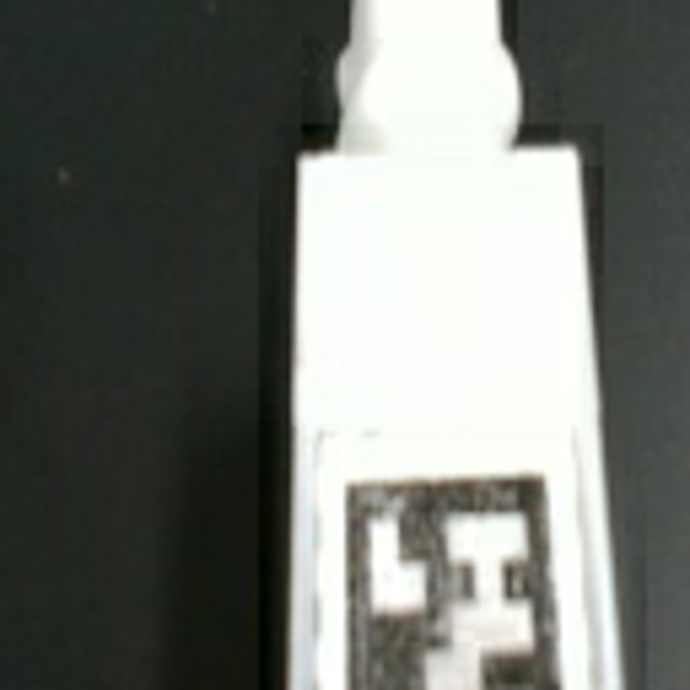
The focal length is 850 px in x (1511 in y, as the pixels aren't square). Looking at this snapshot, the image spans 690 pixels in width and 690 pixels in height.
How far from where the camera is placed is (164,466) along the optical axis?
0.114 m

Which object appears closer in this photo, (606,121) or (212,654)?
(212,654)

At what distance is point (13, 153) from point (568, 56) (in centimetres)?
8.5

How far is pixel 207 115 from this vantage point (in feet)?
0.428

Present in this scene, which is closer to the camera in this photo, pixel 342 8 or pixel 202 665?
pixel 202 665

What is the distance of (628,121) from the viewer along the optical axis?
0.437ft

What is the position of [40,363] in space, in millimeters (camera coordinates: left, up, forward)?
(41, -1, 118)

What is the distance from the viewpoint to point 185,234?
12.4 centimetres

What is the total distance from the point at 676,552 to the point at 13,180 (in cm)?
9.8

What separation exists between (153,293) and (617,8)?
0.079 m

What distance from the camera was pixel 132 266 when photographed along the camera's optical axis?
0.402ft

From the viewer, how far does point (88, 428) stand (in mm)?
115

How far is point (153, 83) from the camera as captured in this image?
0.432ft

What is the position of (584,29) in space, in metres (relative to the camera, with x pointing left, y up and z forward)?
(-0.039, 0.029, 0.138)

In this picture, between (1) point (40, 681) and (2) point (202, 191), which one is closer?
(1) point (40, 681)

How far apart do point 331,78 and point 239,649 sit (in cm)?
5.3

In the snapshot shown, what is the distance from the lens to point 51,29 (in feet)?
0.439

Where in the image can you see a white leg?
(444,374)
